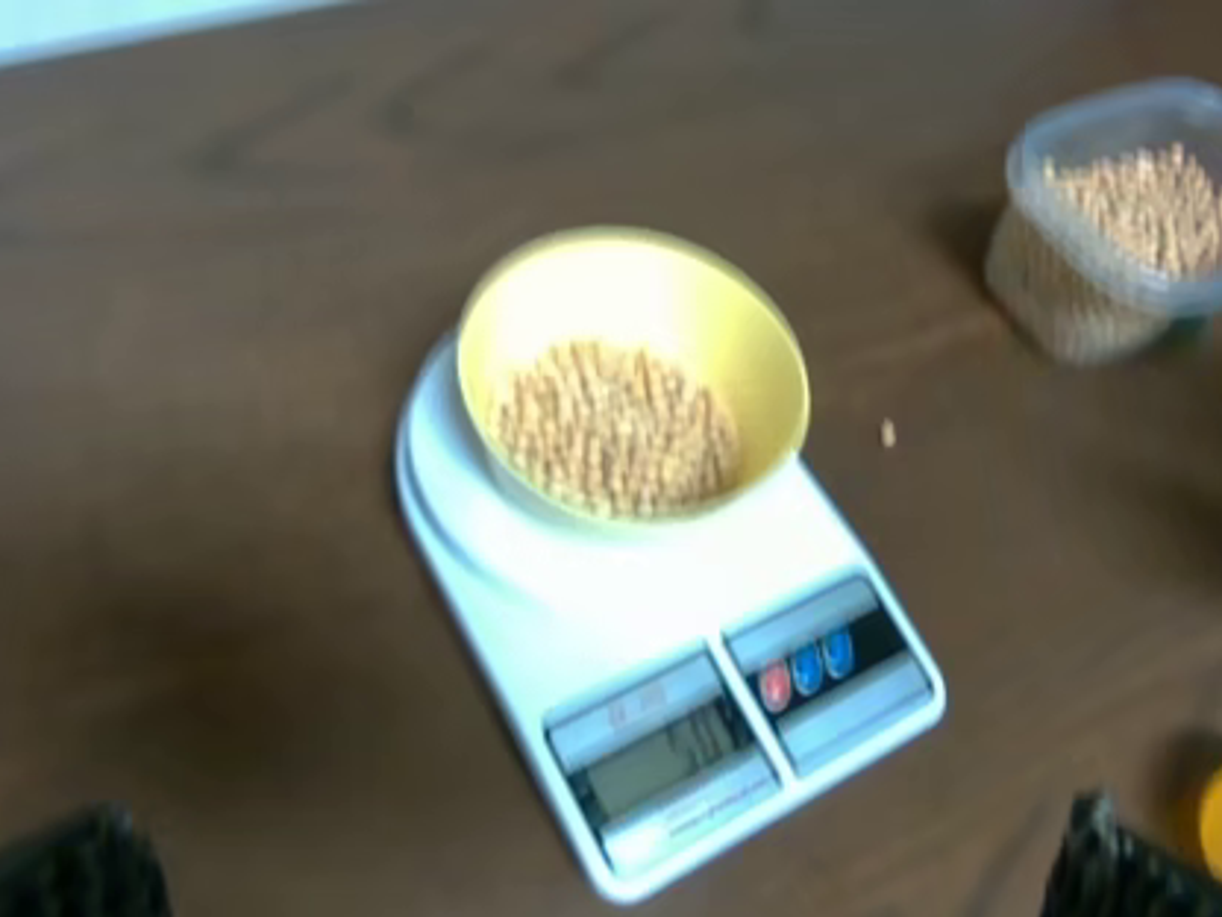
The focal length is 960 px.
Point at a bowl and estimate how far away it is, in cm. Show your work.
Pixel: (597, 283)
Endpoints: (634, 230), (634, 527)
Span in pixels = 527 - 230 = 297 px
Physical span ≈ 10.7 cm
Distance from the camera = focal length * physical span / span in pixels = 960 * 10.7 / 297 = 34.6 cm
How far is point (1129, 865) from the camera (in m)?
0.08
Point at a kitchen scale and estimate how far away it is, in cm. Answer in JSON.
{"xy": [703, 656], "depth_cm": 33.8}
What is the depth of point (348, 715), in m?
0.33
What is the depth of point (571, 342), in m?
0.36
